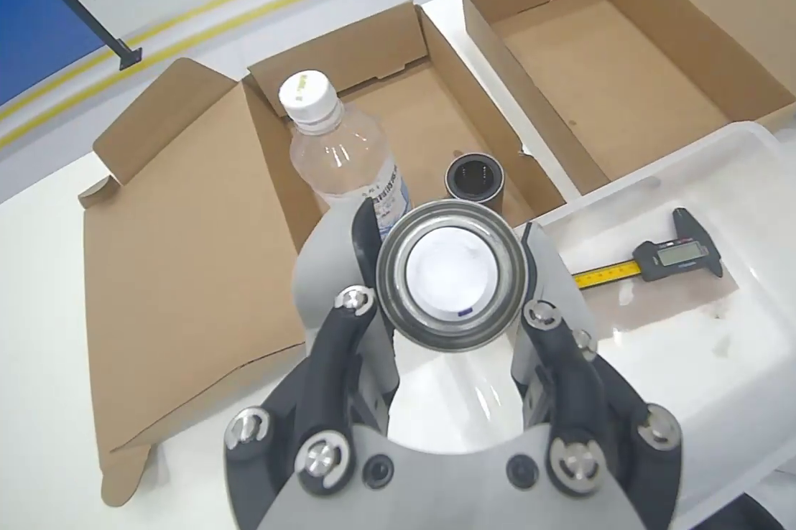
Width of the steel bearing near (391, 274) please. Somewhere near 0.047 m.
distance from camera to the bottle near (343, 149)? Estimated at 0.221 m.
Find the depth of the steel bearing near (391, 274). Somewhere near 0.107 m.
